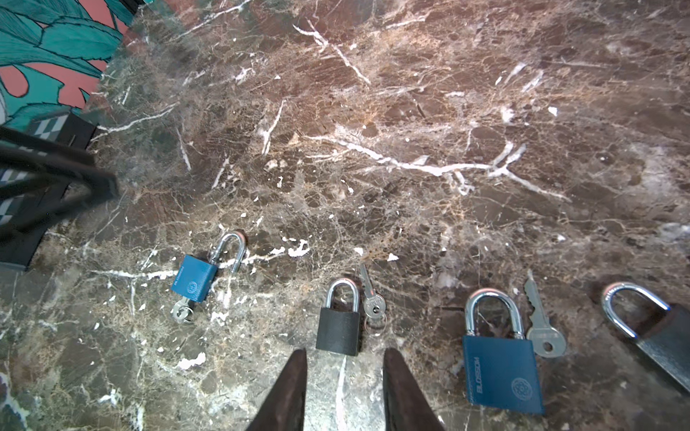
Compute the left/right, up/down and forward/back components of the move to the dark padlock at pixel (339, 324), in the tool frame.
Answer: It's 0.1 cm left, 5.3 cm down and 6.5 cm forward in the gripper's frame.
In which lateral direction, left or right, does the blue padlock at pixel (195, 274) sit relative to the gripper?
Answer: Looks like left.
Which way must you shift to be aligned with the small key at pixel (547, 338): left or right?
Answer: Hmm, right.
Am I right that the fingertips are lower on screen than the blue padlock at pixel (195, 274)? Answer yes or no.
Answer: Yes.
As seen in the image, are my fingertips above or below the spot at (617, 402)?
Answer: The fingertips appear above the spot at (617, 402) in the image.
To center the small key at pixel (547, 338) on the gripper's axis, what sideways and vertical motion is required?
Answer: To line the gripper up with the small key at pixel (547, 338) in its own frame, it should move 12.6 cm right and 3.7 cm down.
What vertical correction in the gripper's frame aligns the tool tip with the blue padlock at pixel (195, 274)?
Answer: In gripper coordinates, the vertical correction needed to align with the blue padlock at pixel (195, 274) is 5.9 cm down.
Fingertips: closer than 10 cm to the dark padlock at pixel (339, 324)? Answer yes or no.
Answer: Yes
